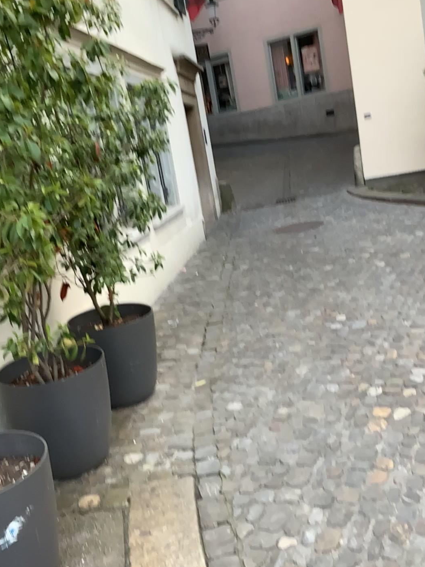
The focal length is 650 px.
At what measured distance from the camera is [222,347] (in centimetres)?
470

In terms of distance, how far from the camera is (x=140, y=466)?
10.5ft

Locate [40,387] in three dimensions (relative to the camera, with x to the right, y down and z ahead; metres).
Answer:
(-0.81, 0.49, 3.08)

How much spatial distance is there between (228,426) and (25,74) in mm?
2067

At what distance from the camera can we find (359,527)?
2480 mm

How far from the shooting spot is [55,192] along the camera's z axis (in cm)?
249

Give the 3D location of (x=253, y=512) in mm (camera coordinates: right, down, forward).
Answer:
(168, 946, 2690)

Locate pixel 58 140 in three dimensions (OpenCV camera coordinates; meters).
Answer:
(-0.55, -0.51, 2.33)

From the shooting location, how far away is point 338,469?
2887 millimetres

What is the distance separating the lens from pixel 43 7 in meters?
2.26

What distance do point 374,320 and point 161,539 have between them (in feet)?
8.40

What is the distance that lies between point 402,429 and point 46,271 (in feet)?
5.98

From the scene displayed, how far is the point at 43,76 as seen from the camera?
2402 millimetres

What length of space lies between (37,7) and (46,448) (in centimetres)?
160

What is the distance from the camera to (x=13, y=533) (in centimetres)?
215

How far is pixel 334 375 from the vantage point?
3.87m
